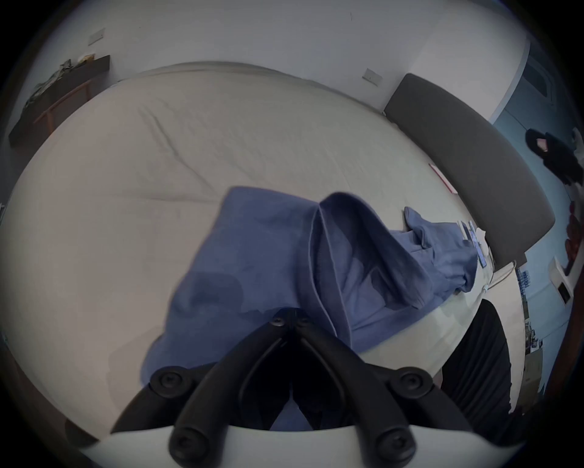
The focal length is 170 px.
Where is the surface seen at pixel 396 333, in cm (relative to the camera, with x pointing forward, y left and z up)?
(15.5, -12.1, -11.5)

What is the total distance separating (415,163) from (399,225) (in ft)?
1.685

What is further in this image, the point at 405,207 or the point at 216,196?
the point at 405,207

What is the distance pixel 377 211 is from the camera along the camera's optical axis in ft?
0.820

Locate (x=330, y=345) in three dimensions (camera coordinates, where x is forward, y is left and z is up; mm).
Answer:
(66, -17, -49)

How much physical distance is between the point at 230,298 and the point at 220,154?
183 mm

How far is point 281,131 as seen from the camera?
290 millimetres

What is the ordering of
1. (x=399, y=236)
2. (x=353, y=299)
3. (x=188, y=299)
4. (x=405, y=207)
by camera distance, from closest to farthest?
(x=188, y=299) < (x=353, y=299) < (x=399, y=236) < (x=405, y=207)

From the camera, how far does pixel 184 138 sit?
203 mm

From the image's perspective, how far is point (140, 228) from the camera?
0.123 metres

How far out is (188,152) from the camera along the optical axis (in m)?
0.190

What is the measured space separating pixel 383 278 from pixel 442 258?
7.56 inches

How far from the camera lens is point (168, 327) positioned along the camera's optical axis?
0.318 ft

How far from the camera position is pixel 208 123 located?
0.242 meters

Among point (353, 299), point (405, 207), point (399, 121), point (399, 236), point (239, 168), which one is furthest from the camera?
point (399, 121)

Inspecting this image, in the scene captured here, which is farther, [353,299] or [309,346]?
[353,299]

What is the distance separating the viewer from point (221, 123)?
25.2 cm

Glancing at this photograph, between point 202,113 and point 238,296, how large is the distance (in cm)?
34.8

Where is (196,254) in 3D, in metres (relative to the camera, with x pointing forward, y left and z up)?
(0.133, 0.082, -0.017)

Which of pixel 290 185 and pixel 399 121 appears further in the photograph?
pixel 399 121

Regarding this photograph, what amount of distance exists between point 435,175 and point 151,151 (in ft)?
3.309

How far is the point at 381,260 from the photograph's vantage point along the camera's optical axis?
0.180 m

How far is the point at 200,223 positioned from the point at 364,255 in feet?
0.579
